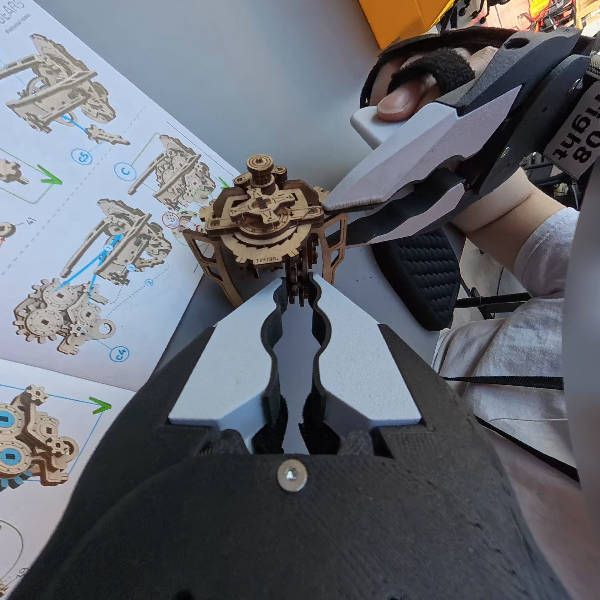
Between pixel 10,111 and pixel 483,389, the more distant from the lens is pixel 483,389.
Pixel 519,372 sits twenty-nine centimetres from the camera.
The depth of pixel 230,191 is twelve centimetres.
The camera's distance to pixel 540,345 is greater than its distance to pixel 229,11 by eleven centimetres.
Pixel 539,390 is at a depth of twenty-seven centimetres.
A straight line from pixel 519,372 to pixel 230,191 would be thirty-six centimetres long.
